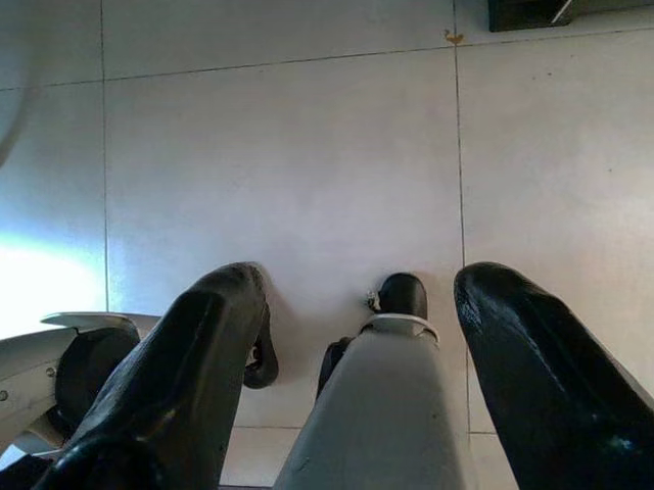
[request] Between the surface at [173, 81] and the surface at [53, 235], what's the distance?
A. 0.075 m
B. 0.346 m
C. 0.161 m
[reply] B
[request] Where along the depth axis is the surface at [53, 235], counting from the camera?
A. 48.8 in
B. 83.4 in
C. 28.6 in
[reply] C
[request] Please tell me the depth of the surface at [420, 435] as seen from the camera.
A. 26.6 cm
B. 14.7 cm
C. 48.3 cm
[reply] B
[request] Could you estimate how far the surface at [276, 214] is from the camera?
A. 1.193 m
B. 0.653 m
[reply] B
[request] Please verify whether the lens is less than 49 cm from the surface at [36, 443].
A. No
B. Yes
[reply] B
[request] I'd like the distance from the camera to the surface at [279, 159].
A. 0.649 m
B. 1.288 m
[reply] A
